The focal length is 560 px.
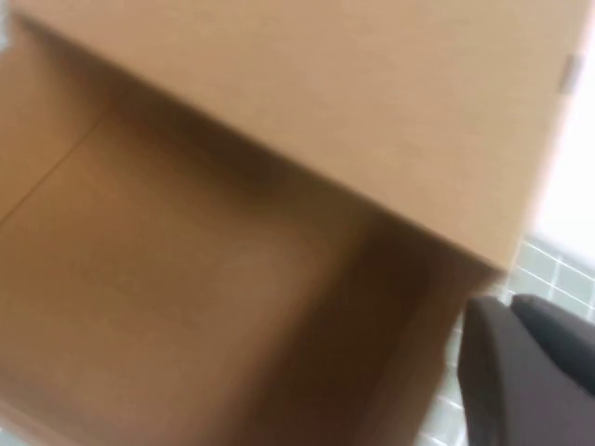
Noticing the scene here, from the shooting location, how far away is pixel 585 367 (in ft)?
0.280

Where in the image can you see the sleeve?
[373, 102]

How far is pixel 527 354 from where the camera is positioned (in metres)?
0.085

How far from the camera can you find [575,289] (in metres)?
0.663

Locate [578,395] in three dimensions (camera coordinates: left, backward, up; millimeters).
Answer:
(-37, -72, -21)

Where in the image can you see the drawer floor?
(167, 279)

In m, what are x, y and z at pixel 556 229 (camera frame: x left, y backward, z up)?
(-0.322, -0.686, -0.001)

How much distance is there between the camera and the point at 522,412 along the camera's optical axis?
0.218 feet

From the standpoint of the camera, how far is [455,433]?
52.2cm

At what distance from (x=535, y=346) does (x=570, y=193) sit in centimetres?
62.6

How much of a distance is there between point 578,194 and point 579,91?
0.132m

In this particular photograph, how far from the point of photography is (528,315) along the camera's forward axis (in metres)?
0.103

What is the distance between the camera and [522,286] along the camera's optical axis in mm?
648

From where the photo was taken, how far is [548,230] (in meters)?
0.694
